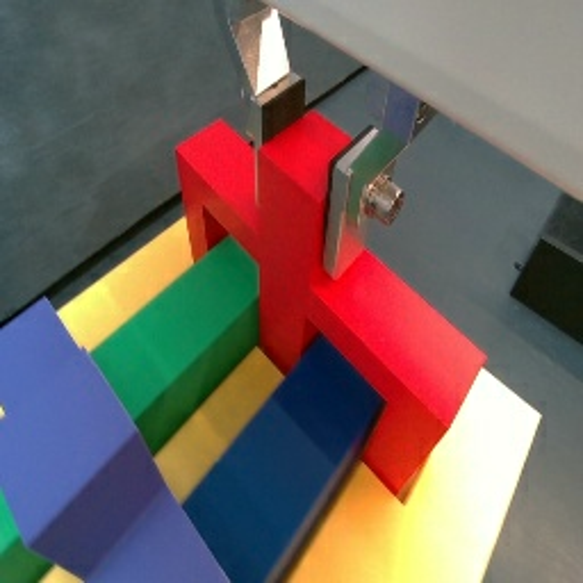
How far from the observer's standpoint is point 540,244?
10.41 inches

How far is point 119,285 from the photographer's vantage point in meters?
0.221

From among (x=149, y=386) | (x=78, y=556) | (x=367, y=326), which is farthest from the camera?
(x=149, y=386)

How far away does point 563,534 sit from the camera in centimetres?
20.5

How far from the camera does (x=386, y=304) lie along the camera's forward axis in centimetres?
14.1

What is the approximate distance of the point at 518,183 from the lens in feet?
1.254

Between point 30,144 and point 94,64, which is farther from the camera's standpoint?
point 94,64

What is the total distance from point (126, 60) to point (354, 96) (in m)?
0.283

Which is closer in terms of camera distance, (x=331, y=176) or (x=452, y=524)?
(x=331, y=176)

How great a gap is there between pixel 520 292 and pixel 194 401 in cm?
26.8

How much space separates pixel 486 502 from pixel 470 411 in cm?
3.5

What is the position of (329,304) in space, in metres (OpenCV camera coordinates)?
(0.017, 0.003, 0.139)

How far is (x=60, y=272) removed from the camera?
0.939 ft

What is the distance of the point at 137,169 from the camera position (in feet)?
1.057

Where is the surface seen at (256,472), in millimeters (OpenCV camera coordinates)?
(-11, 52, 138)

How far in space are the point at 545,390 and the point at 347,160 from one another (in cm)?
23.5

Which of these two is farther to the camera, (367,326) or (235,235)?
(235,235)

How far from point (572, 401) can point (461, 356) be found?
185 mm

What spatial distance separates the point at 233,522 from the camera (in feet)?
0.424

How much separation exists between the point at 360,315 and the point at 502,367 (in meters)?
0.184

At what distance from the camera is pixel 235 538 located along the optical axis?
127mm

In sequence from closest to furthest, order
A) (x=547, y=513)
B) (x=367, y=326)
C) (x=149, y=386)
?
(x=367, y=326) < (x=149, y=386) < (x=547, y=513)

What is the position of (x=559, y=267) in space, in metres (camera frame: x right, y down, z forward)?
(0.204, -0.015, 0.262)
